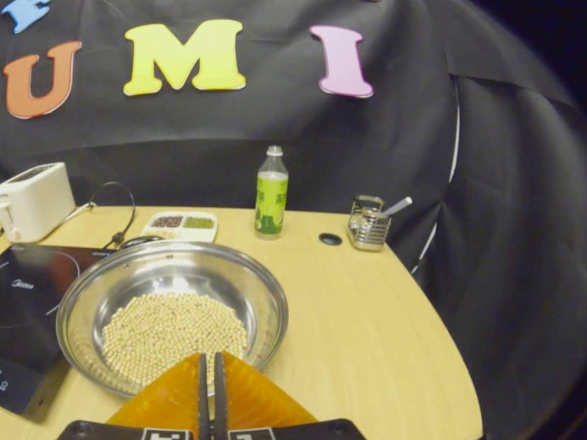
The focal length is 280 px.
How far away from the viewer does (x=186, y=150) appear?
0.73 meters

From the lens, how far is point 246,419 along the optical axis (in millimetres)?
74

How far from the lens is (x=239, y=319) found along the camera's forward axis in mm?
337

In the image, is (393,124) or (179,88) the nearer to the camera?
(179,88)

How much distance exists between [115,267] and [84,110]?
2.098 ft

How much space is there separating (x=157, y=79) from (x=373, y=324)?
0.85m

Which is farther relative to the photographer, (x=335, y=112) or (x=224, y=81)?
(x=335, y=112)

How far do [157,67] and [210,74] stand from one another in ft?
0.52

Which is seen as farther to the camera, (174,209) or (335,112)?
(335,112)

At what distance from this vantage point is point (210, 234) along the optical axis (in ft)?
1.80

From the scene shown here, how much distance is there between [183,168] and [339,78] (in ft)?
1.90

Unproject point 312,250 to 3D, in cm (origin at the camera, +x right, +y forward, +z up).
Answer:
(4.2, 56.6, -7.1)

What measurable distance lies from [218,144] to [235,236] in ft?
1.14

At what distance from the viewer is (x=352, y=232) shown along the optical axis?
2.046 ft

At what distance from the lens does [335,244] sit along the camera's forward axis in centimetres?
60.5

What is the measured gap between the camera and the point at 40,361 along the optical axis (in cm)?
15.2

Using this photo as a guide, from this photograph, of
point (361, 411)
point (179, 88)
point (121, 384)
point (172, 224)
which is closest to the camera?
point (121, 384)

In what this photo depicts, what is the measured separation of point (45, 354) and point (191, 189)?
0.68 m

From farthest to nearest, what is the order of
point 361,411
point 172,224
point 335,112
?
point 335,112 → point 172,224 → point 361,411

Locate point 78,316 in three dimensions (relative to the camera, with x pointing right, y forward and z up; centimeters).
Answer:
(-24.7, 22.8, -12.9)

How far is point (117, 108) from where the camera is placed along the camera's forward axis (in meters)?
0.62

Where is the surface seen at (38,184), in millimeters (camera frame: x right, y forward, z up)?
(-530, 393, 112)

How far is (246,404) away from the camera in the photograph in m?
0.08
